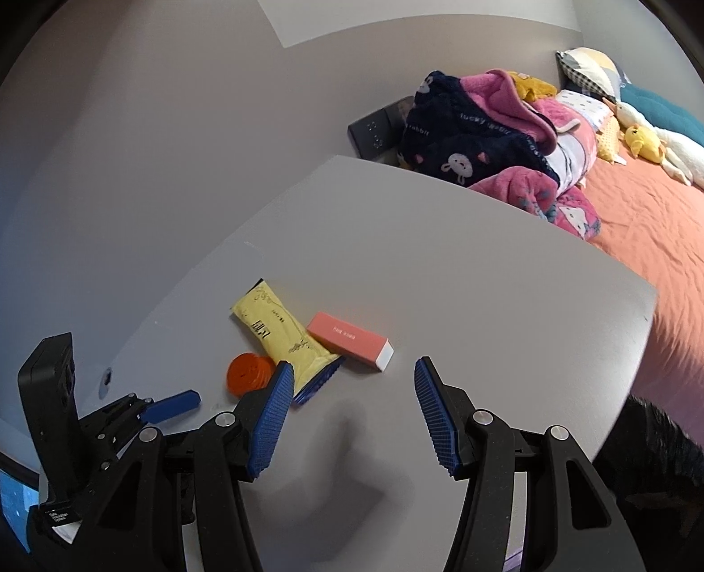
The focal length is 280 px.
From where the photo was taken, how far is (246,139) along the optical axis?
13.60 inches

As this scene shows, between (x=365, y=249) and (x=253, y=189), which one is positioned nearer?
(x=365, y=249)

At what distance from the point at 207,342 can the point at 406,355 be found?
21.9 cm

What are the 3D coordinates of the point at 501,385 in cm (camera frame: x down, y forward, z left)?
(6.3, 14.9, -9.6)

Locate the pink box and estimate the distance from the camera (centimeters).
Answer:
(351, 340), 18.9 centimeters

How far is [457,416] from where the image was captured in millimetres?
76

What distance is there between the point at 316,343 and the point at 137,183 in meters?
0.338

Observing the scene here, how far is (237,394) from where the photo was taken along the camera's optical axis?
179 mm

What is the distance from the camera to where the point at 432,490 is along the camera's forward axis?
0.408 ft

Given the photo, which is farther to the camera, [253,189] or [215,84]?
[253,189]

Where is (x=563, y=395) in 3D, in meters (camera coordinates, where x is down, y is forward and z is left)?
(0.068, 0.126, -0.136)

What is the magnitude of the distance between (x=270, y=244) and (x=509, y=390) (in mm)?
307

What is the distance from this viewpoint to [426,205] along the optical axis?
278 mm

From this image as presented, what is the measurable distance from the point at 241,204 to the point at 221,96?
177mm

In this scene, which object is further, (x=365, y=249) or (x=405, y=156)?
(x=405, y=156)

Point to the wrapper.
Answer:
(281, 328)

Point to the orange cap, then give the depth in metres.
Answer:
[250, 373], 0.186 metres

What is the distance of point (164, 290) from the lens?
37.4 cm

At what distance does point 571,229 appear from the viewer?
1.227 ft

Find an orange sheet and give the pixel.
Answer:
(656, 229)

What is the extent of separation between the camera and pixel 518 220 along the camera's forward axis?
0.222 m

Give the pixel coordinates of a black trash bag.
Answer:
(666,456)
